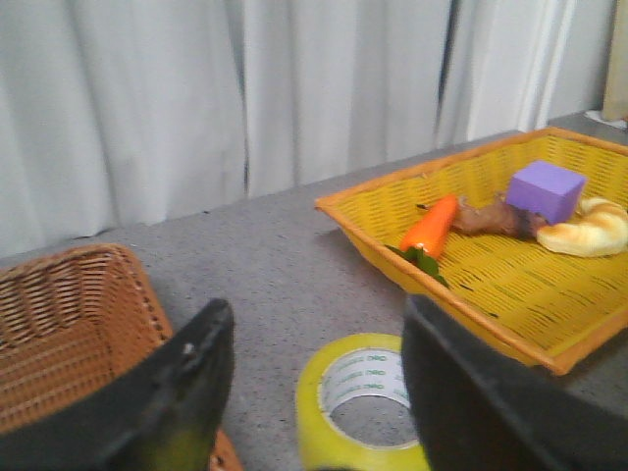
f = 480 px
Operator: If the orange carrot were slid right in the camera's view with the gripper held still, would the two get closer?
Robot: No
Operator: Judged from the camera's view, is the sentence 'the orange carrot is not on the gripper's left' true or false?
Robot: True
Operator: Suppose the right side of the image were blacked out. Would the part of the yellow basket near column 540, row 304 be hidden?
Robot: Yes
